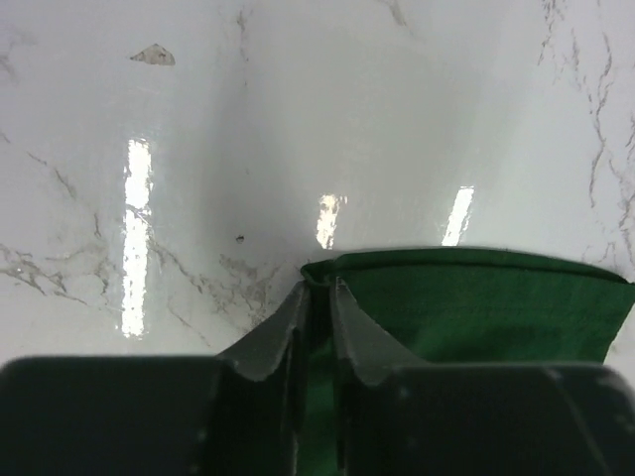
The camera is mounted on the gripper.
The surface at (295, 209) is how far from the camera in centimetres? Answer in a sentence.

That's 14.0 cm.

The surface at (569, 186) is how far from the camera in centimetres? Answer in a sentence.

That's 16.6 cm.

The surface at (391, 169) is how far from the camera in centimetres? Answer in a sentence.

That's 14.3 cm.

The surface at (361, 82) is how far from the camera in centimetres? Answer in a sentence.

That's 12.9 cm.

